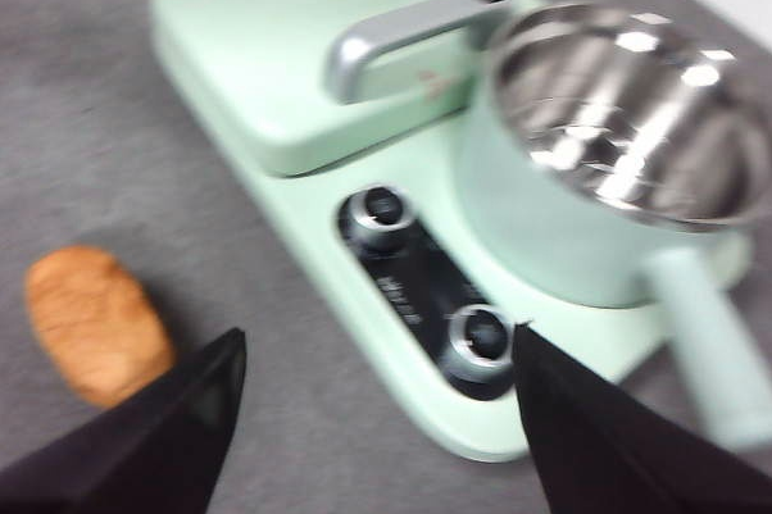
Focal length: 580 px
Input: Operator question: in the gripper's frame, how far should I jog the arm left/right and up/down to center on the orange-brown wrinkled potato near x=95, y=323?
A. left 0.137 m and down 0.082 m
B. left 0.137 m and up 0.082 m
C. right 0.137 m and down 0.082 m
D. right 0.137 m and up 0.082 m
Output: A
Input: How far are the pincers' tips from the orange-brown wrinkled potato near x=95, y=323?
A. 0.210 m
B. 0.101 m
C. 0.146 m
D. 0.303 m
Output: A
